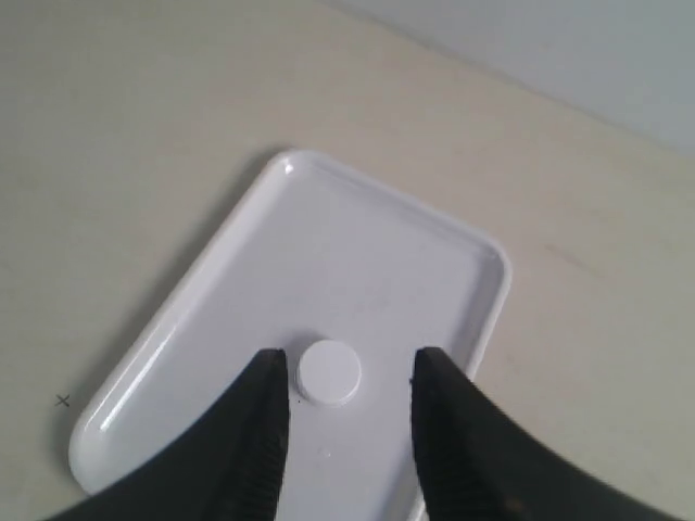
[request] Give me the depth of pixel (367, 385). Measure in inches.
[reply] 13 inches
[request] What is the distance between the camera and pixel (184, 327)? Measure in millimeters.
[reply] 341 millimeters
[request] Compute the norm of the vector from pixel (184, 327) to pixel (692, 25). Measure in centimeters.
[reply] 38 centimeters
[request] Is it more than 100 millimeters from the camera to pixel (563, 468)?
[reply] No
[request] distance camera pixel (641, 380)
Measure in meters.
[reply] 0.35 meters
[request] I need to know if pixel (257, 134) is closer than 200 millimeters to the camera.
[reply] No
